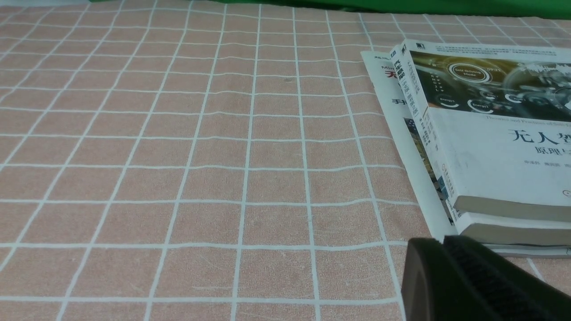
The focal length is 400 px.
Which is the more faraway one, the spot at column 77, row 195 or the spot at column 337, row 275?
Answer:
spot at column 77, row 195
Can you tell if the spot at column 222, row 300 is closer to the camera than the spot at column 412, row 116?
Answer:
yes
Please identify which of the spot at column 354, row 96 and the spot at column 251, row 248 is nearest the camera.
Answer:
spot at column 251, row 248
